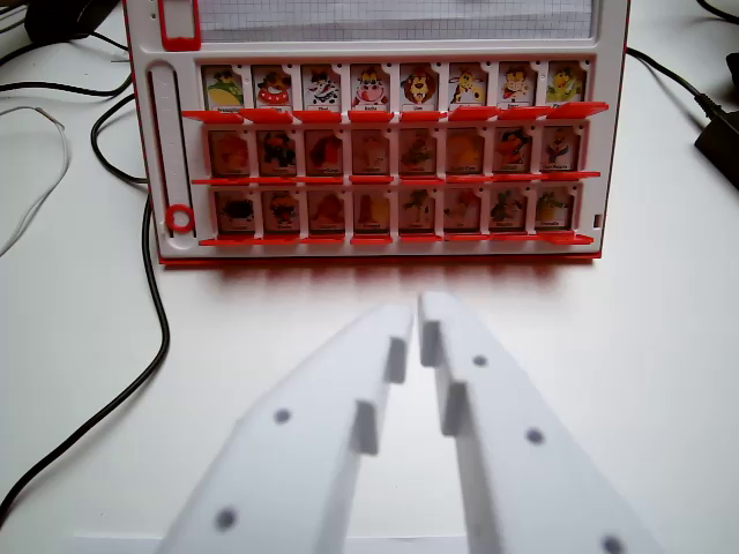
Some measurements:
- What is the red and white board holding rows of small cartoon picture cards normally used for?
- It is normally used for playing a game with the picture cards.
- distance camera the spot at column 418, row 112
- 24.8cm.
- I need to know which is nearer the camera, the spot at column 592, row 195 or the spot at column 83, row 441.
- The spot at column 83, row 441.
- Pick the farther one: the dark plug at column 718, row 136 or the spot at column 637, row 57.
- The spot at column 637, row 57.
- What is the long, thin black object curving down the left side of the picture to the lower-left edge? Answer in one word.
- Cable
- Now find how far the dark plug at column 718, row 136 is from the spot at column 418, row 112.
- 26.9cm.
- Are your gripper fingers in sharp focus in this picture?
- No, the gripper fingers look blurry, especially towards the bottom of the picture.
